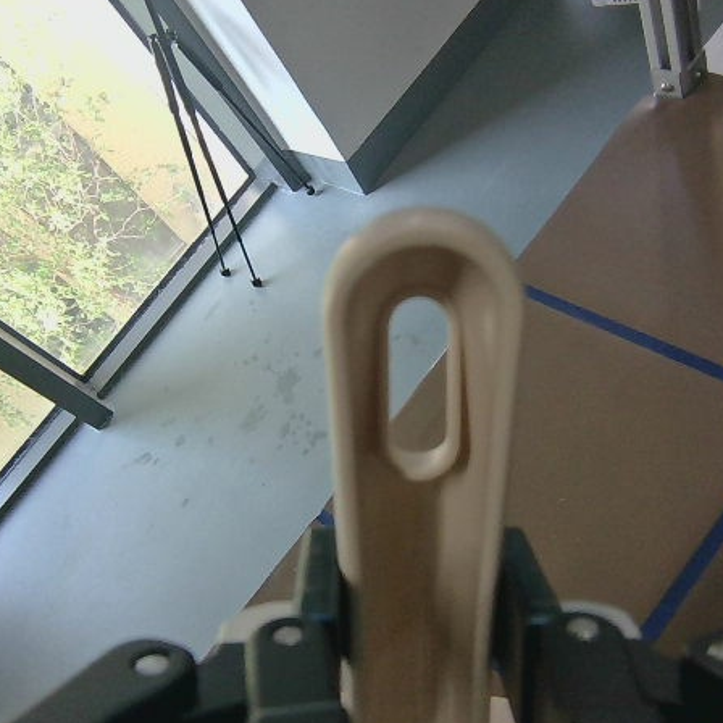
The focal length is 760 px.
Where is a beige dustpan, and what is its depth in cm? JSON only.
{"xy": [417, 510], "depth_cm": 13.6}
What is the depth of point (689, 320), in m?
0.519
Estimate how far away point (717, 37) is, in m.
0.726
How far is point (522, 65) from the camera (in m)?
1.910
